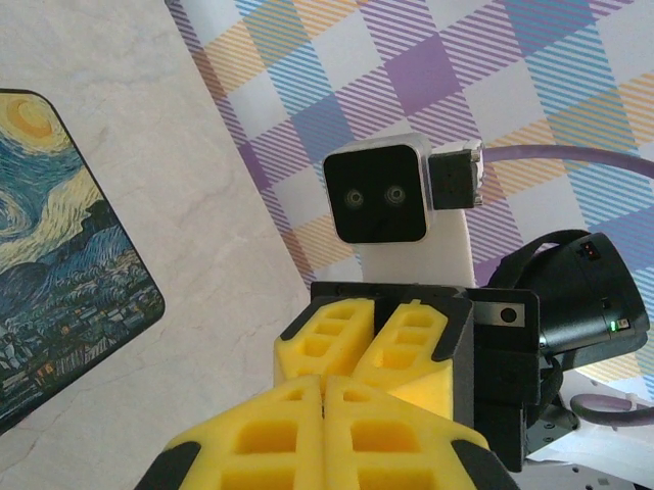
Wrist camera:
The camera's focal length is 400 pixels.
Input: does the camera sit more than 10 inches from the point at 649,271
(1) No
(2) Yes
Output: (2) Yes
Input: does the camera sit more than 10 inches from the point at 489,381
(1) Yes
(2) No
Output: (2) No
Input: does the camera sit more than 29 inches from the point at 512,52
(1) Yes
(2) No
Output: (2) No
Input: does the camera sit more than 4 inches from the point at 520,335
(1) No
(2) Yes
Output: (2) Yes
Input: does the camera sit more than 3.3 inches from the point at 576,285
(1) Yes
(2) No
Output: (1) Yes
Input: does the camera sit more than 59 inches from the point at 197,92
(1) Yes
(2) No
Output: (2) No
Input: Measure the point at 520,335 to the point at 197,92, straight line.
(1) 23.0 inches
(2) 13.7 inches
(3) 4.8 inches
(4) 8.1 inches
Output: (1) 23.0 inches
